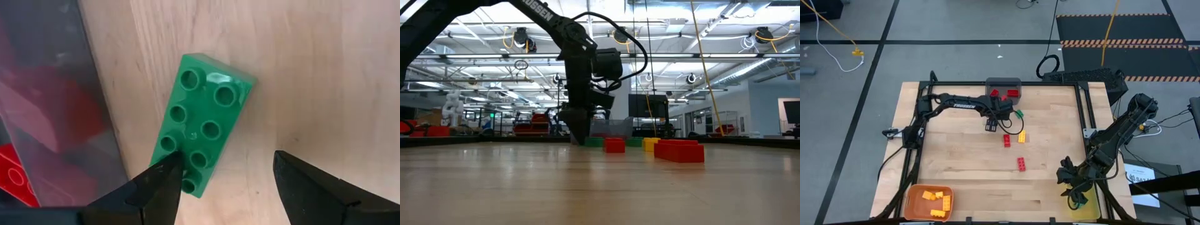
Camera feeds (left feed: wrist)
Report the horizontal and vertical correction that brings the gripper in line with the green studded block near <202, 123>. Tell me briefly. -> Approximately 0.013 meters to the left and 0.023 meters up.
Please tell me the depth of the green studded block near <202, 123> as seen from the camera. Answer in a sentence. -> It's about 0.096 meters away.
